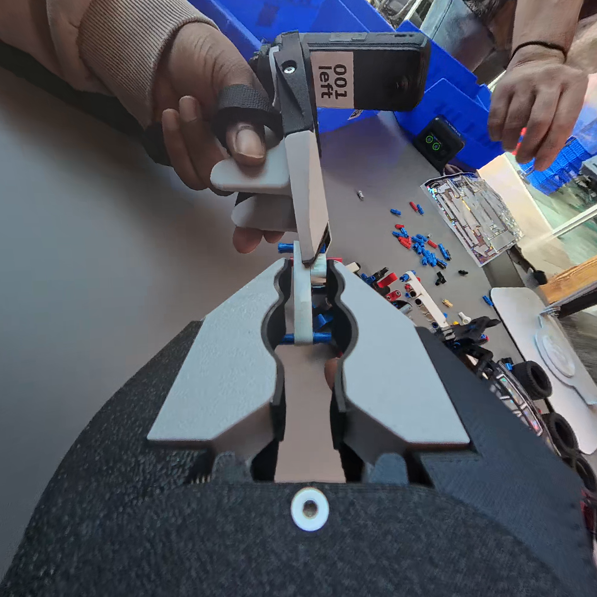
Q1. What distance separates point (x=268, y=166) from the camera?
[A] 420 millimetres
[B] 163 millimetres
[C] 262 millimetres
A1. [B] 163 millimetres

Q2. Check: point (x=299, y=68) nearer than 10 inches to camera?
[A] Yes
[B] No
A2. [A] Yes

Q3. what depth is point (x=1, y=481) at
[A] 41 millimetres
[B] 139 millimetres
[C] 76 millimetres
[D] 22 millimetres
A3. [B] 139 millimetres

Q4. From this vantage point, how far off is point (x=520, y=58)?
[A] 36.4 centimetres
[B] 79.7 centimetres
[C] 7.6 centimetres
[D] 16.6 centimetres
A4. [A] 36.4 centimetres

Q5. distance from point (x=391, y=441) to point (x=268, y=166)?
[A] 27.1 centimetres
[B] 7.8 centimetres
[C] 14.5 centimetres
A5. [C] 14.5 centimetres

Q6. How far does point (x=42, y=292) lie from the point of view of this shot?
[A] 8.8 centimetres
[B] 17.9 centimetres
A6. [B] 17.9 centimetres

